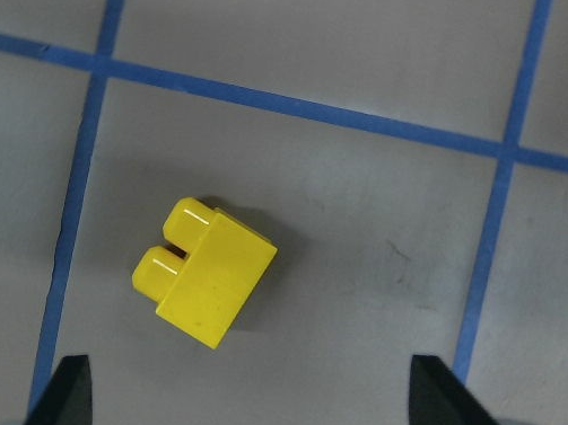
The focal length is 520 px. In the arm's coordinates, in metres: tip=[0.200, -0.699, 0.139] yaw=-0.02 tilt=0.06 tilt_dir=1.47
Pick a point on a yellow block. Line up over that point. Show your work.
Yellow block: at (199, 290)
Where the gripper would land: (236, 280)
Offset right in the image ≈ -0.019 m
Offset up in the image ≈ -0.004 m
Image right, in the arm's axes = (cos(yaw), sin(yaw)) = (cos(-0.02), sin(-0.02)) = (1.000, -0.020)
Image up, in the arm's axes = (-sin(yaw), cos(yaw)) = (0.020, 1.000)
Move = offset right × image right + offset up × image up = -0.019 × (1.000, -0.020) + (-0.004) × (0.020, 1.000) = (-0.019, -0.004) m
Goal = tip + move = (0.200, -0.699) + (-0.019, -0.004) = (0.181, -0.703) m
Length of the move = √((-0.019)² + (-0.004)²) = 0.019 m
Lined up to begin with (within 0.02 m)? 0.019 < 0.02, so yes
